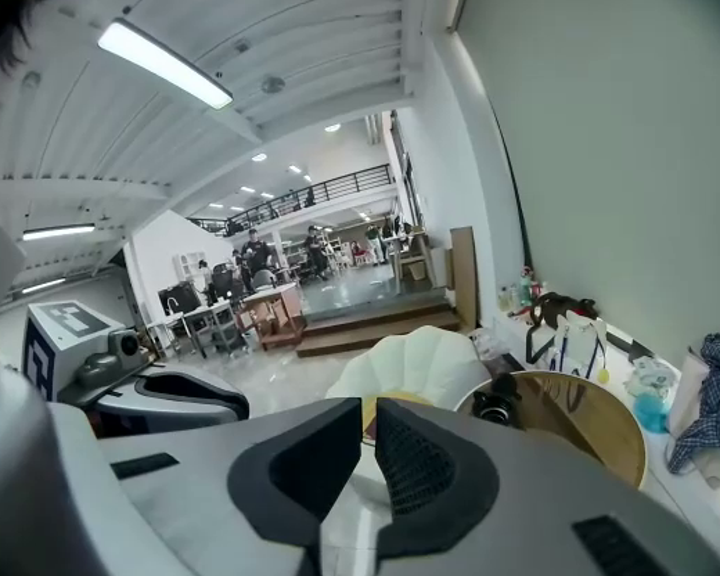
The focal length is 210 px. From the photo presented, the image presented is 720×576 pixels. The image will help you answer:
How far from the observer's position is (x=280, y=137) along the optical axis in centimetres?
221.8

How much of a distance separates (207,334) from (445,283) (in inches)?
154.16

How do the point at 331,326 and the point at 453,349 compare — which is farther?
the point at 331,326

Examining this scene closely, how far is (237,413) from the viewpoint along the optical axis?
118 mm

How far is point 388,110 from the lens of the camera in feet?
6.880

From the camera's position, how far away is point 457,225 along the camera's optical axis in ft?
6.128

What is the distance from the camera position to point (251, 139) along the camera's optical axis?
212.6 centimetres

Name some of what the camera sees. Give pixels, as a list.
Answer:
- strip light [162, 65]

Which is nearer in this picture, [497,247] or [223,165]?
[497,247]

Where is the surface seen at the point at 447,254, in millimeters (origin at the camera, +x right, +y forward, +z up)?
(1006, 2290, 397)

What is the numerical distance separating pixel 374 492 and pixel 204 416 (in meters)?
0.930

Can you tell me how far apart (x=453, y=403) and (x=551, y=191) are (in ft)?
3.897

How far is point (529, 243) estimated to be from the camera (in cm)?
115.5

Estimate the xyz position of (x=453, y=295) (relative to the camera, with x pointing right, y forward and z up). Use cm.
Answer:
(106.9, 227.8, -8.2)

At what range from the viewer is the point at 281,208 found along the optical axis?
14.850ft

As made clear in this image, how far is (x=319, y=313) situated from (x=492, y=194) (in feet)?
7.827

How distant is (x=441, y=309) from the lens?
2257mm
